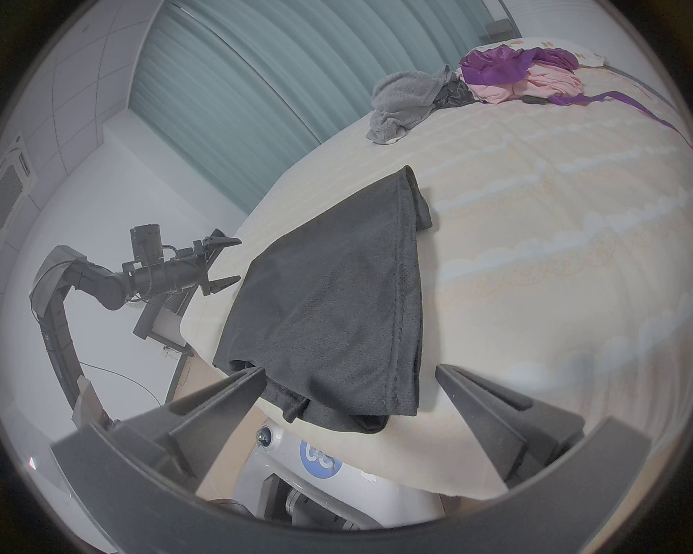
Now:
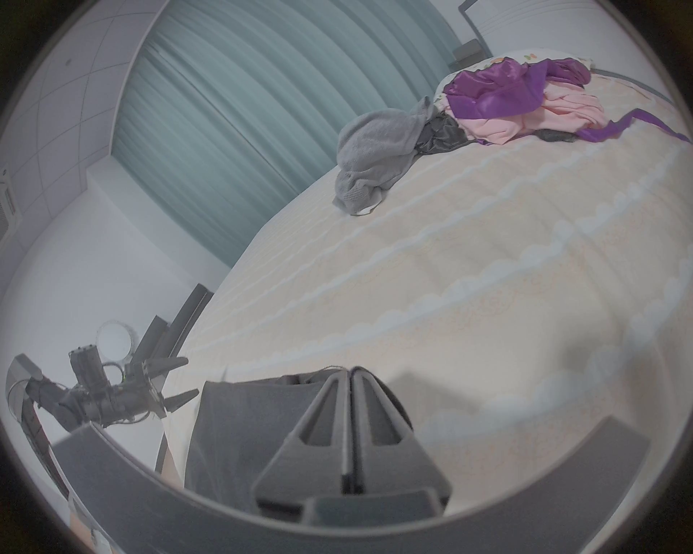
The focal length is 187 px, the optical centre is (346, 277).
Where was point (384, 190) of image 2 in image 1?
[407, 130]
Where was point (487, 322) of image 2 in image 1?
[459, 169]
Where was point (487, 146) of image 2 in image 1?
[485, 105]
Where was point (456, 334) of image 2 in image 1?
[443, 175]
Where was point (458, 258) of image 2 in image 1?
[448, 152]
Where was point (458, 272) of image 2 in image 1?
[447, 156]
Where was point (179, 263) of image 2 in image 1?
[198, 209]
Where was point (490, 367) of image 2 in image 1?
[459, 182]
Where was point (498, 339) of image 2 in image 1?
[464, 173]
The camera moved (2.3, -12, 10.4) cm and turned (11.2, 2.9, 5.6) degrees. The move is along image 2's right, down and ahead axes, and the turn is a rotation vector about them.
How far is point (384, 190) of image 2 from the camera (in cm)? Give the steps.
Same point in image 1: (407, 130)
Lens distortion: too large to triangulate
Depth ≈ 29.7 cm
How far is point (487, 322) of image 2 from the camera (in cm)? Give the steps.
Same point in image 1: (459, 169)
Lens distortion: too large to triangulate
Depth ≈ 9.0 cm
